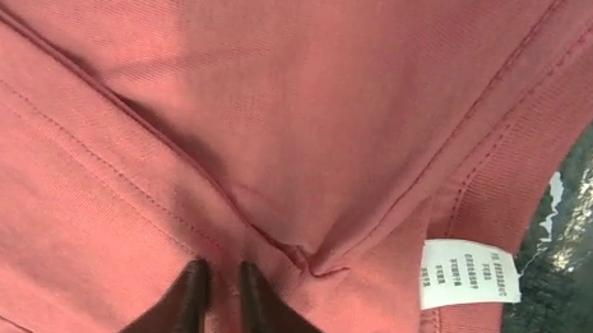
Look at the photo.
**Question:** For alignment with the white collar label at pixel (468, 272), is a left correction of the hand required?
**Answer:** nope

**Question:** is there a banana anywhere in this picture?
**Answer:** no, there's no banana in view.

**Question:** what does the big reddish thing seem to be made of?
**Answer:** woven fabric

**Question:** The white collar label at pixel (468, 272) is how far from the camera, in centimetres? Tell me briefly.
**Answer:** About 14.2 cm from the camera.

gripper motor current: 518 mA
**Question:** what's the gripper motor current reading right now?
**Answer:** the gripper motor current is 518 mA.

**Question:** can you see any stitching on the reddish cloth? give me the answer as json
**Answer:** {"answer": "yes"}

